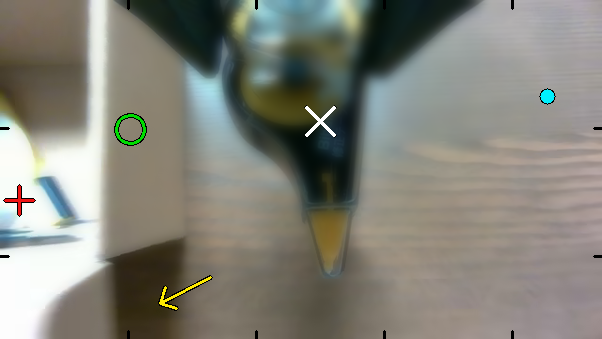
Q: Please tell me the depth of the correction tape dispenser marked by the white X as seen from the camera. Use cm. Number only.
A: 8.4
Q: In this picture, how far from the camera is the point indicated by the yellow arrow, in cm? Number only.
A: 20.8
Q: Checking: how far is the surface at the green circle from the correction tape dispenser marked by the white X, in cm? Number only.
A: 10.6
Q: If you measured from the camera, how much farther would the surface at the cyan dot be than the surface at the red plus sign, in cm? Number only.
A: 4.0
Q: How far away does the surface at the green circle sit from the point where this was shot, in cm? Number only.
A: 14.5
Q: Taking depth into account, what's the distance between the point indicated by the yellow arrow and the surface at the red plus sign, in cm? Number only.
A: 11.2
